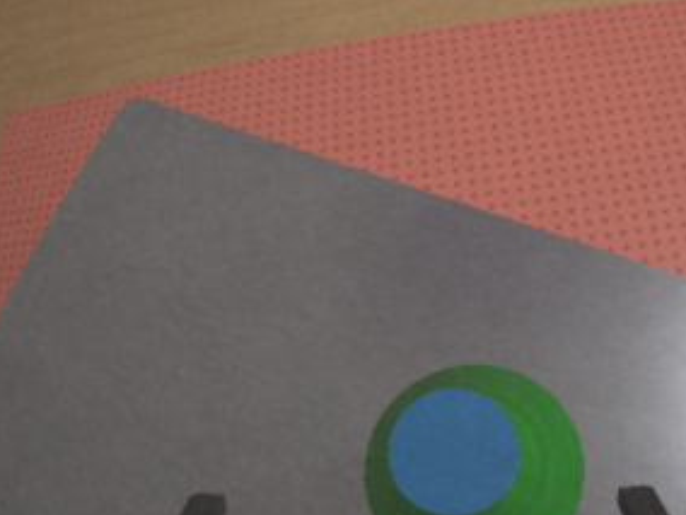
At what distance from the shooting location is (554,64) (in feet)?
1.373

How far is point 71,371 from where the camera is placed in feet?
1.380

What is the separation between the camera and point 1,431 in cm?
41.7

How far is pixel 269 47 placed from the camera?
154.0cm

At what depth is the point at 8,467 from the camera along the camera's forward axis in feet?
1.332

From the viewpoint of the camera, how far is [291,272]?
408 millimetres

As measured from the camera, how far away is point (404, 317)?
1.248 ft

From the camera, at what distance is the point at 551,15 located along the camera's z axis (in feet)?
1.422
